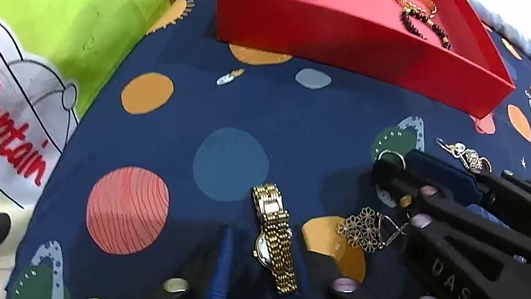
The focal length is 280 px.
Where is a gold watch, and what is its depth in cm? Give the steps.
Position in the image: (275, 239)
Edge pixels: (266, 183), (277, 293)
Size in pixels = √((277 - 266)² + (293 - 183)²) = 111 px
True size ≈ 5.5 cm
Distance = focal length · true size / size in pixels = 280 · 5.5 / 111 = 13.9 cm
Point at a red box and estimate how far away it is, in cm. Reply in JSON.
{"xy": [331, 40], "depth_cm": 17.0}
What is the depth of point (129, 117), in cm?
15.8
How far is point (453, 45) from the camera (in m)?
0.23
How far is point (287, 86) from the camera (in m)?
0.18
